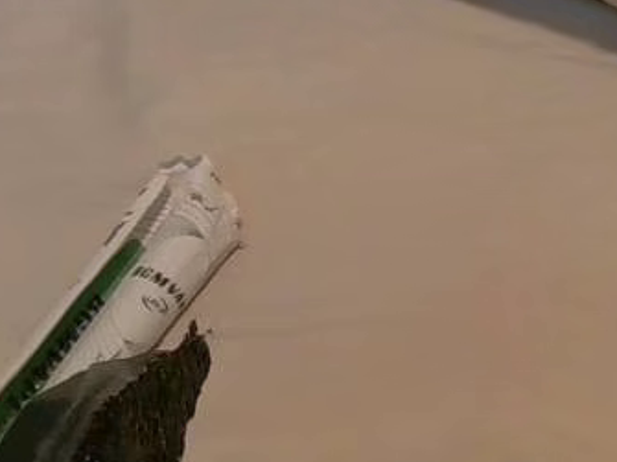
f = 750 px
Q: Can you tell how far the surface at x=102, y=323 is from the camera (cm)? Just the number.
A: 20
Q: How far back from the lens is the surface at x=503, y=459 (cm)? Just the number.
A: 18
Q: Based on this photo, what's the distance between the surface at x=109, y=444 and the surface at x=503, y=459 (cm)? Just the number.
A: 13
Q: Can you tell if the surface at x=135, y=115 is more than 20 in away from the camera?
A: No
